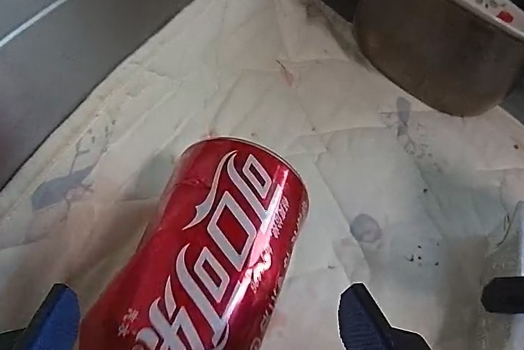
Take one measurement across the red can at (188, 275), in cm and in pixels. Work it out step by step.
Real size ≈ 5.4 cm
Edges: (131, 256), (275, 306)
Size in the image = √((275 − 131)² + (306 − 256)²) = 152 px
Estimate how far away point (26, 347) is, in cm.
8.2
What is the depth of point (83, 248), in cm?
19.9
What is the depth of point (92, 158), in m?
0.197
